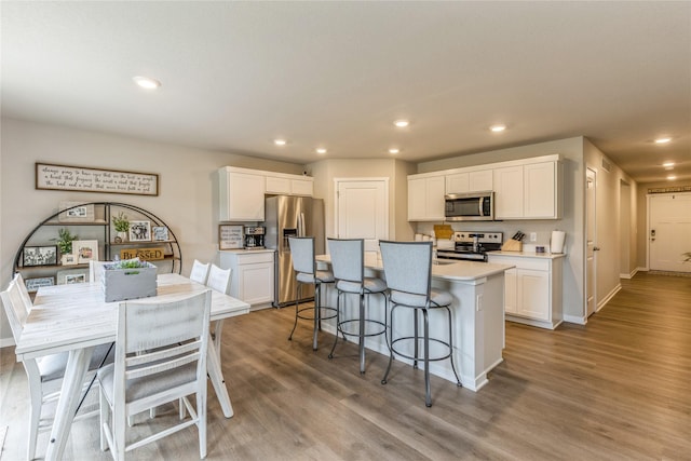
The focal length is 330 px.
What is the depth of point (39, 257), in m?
3.51
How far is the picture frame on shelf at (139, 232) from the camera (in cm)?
415.6
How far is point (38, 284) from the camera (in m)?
3.52
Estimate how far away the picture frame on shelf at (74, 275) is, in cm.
368.0
